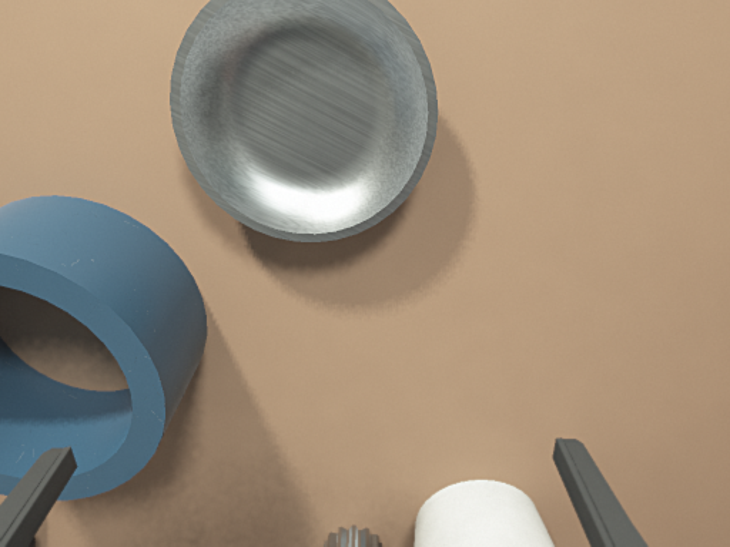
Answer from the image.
Of the spot at pixel (699, 204) and the spot at pixel (233, 457), the one with the larger depth is the spot at pixel (233, 457).
The camera sees the bowl near (304, 113) at a depth of 17 centimeters.
The camera sees the spot at pixel (206, 386) at a depth of 23 centimeters.
From the lens, the spot at pixel (180, 366) is about 18 centimeters away.
The spot at pixel (163, 32) has a depth from the camera of 17 centimeters.
The photo places the spot at pixel (307, 134) at a depth of 18 centimeters.
The photo places the spot at pixel (603, 392) at a depth of 22 centimeters.
